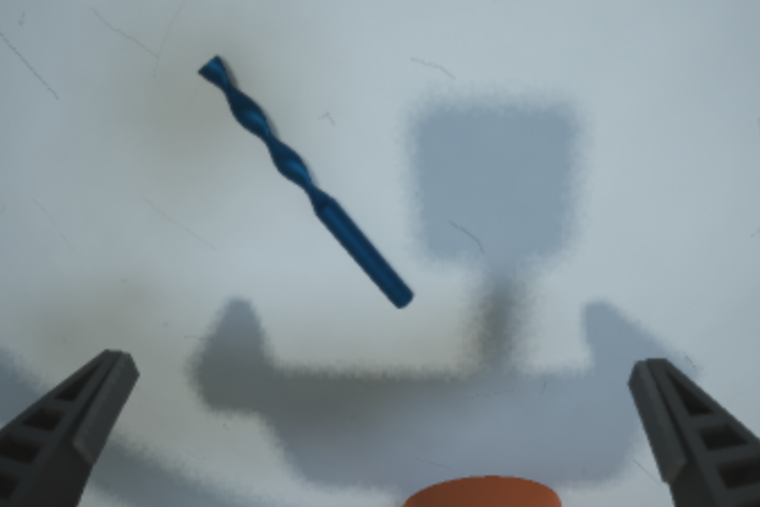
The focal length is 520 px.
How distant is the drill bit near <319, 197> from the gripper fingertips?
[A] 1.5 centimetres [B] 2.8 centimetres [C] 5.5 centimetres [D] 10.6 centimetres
[C] 5.5 centimetres
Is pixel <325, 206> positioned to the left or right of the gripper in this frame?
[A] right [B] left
[B] left
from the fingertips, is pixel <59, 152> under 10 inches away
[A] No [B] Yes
[B] Yes
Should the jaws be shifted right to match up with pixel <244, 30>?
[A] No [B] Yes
[A] No
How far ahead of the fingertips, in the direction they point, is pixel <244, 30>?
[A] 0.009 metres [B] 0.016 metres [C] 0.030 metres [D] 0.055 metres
[D] 0.055 metres
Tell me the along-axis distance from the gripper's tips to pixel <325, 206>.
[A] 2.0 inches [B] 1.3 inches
[A] 2.0 inches
